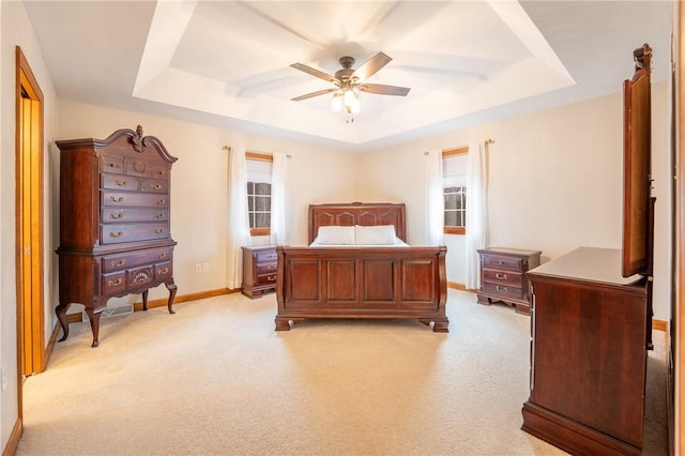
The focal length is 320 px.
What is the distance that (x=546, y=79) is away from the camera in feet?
11.3

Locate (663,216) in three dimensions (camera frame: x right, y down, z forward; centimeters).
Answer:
(327, -11, 327)

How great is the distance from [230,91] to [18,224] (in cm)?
303

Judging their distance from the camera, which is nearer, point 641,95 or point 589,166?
point 641,95

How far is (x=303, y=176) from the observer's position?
5859 mm

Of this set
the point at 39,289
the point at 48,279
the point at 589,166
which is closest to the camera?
the point at 39,289

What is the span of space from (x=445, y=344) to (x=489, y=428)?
1.19m

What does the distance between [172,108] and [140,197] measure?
1.22 metres

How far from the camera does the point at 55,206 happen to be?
3.36 meters

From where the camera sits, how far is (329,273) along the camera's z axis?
11.3 ft

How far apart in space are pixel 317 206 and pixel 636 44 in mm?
4475

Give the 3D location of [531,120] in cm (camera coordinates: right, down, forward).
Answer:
(250, -142, 424)

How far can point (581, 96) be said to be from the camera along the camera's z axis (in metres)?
3.65

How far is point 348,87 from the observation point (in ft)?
10.9

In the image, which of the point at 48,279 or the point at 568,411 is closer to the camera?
the point at 568,411

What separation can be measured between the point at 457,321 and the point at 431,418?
1876 mm

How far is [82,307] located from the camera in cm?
369

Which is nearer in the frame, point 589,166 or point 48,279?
point 48,279

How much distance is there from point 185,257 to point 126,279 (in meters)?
1.22

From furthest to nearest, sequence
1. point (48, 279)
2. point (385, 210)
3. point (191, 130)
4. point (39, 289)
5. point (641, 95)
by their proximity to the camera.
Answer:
point (385, 210) > point (191, 130) > point (48, 279) > point (39, 289) > point (641, 95)

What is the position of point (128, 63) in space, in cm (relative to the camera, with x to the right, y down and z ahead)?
(-189, -145, 284)

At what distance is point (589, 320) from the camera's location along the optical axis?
1.59 metres

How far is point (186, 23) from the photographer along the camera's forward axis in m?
2.81
